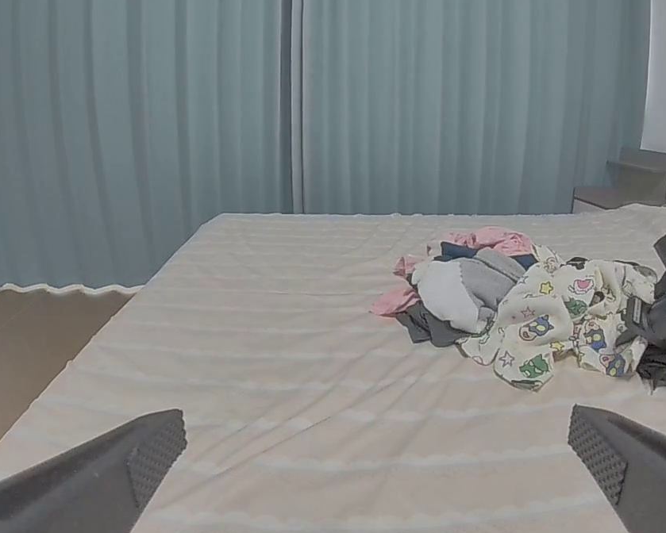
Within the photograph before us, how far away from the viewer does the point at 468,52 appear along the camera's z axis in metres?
1.51

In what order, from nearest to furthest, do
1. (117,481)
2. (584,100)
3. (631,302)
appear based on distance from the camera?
(117,481) < (631,302) < (584,100)

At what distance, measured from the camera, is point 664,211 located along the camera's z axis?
1251mm

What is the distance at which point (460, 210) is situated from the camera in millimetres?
1763

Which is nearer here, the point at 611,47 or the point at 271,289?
the point at 271,289

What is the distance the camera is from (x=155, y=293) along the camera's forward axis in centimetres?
86.6

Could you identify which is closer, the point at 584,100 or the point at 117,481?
the point at 117,481

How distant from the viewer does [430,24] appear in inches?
57.49

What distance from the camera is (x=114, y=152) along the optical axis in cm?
161.2

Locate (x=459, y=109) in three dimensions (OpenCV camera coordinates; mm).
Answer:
(529, -661, 1598)

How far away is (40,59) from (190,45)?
0.69 metres

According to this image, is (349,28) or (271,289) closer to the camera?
(271,289)

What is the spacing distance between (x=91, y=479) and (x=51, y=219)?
2069 millimetres

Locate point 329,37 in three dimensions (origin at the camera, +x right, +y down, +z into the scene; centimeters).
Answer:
(-3.0, -89.2, 146.0)

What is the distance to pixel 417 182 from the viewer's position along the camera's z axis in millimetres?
1708

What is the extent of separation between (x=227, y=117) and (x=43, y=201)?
3.136 ft

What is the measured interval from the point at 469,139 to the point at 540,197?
1.557ft

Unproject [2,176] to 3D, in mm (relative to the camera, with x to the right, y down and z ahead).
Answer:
(-1529, -363, 1592)

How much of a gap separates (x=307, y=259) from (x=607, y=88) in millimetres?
1692

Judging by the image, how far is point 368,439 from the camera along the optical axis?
47.0cm

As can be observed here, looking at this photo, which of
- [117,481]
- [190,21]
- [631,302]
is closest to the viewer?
[117,481]

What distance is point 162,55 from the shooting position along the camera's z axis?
146.6cm

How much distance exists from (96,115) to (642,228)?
7.086 feet
